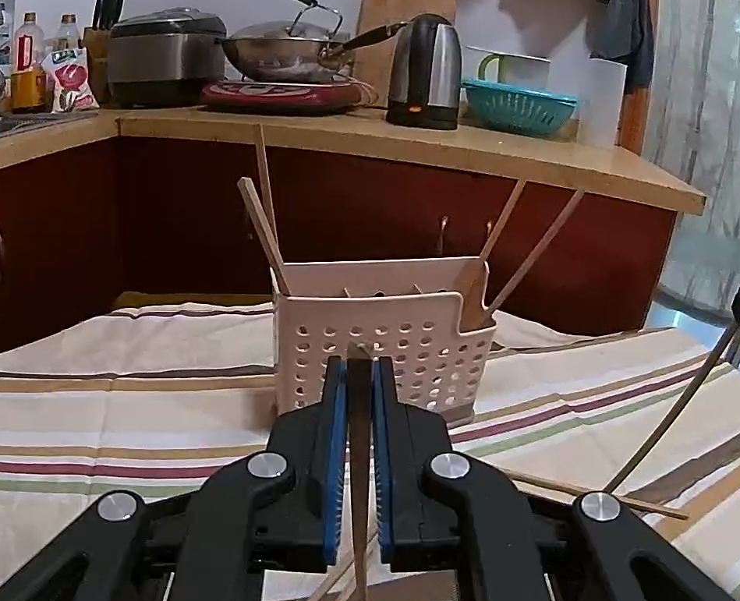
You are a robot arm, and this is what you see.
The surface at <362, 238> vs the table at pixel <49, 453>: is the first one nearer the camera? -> no
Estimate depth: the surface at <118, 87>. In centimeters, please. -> about 93.4 cm
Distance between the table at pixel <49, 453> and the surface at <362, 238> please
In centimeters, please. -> about 62.1 cm
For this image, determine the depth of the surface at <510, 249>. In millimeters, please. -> about 789 mm
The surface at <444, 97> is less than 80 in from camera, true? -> yes
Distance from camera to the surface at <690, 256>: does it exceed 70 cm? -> yes
